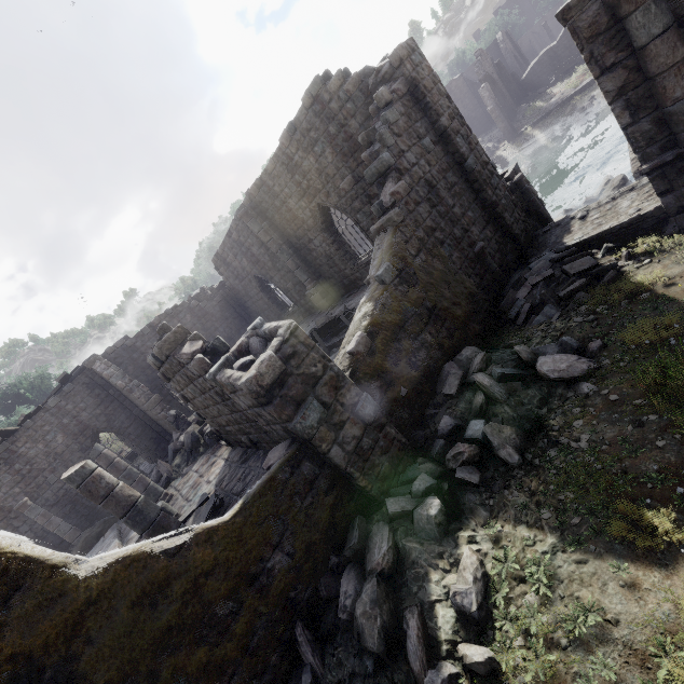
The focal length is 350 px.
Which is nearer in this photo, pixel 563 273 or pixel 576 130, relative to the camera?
pixel 563 273

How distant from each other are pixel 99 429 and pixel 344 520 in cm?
2032

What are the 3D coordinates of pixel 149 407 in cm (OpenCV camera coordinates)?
(-961, 325, 1726)

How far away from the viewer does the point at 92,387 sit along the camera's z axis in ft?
67.5

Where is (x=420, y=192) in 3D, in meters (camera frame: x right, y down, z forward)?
(2.16, -4.12, 9.51)

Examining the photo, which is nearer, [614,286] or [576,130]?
[614,286]

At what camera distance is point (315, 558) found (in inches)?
224

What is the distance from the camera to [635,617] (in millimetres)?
3381

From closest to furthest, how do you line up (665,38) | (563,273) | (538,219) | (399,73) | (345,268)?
(665,38) < (563,273) < (399,73) < (538,219) < (345,268)

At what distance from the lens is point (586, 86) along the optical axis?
2915 cm

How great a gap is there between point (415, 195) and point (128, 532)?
16.6m

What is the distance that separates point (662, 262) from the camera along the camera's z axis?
7.66 m

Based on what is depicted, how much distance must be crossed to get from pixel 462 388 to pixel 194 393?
22.5 feet

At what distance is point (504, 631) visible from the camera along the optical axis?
3.98 meters

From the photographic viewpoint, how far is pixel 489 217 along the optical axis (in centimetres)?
1121

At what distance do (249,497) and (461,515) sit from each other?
3.32m

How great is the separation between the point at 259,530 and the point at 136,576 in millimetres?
1626

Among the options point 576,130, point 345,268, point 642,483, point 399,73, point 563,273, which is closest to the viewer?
point 642,483

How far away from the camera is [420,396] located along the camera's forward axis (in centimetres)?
782

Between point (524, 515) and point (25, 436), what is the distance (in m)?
24.0

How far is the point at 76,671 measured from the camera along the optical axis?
390 centimetres

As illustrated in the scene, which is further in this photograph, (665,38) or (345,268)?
(345,268)

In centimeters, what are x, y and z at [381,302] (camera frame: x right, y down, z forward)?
(90, -90, 784)
